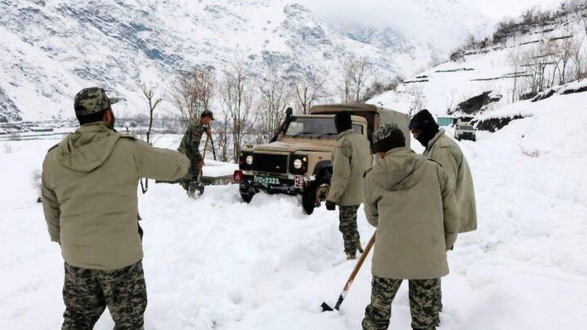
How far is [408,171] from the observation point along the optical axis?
253 cm

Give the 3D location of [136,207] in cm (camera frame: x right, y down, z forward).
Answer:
(-108, 29, 260)

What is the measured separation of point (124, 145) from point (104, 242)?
617 millimetres

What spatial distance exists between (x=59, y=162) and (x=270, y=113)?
116 ft

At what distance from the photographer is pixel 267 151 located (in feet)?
25.9

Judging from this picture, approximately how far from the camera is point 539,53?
54.2 metres

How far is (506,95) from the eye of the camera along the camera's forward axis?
51.6m

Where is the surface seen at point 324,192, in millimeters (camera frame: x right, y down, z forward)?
(636, 556, 7758)

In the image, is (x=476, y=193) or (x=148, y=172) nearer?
(x=148, y=172)

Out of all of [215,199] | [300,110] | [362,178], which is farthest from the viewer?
[300,110]

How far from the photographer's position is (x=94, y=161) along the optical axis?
7.38 ft

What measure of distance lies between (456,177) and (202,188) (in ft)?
20.3

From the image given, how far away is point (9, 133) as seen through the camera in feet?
236

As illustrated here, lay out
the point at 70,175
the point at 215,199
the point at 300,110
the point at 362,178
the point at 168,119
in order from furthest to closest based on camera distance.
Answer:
the point at 168,119 > the point at 300,110 > the point at 215,199 > the point at 362,178 > the point at 70,175

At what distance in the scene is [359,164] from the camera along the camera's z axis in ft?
16.4

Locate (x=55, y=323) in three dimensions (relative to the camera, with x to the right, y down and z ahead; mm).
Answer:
(-2128, 1415, 3381)

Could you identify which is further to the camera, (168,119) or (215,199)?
(168,119)

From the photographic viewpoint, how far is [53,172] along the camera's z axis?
2.32 metres

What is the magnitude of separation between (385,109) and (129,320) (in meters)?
8.44

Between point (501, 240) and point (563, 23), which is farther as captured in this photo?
point (563, 23)

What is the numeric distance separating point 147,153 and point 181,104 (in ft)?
103

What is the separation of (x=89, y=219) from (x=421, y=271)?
2.18 m

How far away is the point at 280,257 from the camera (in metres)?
5.13
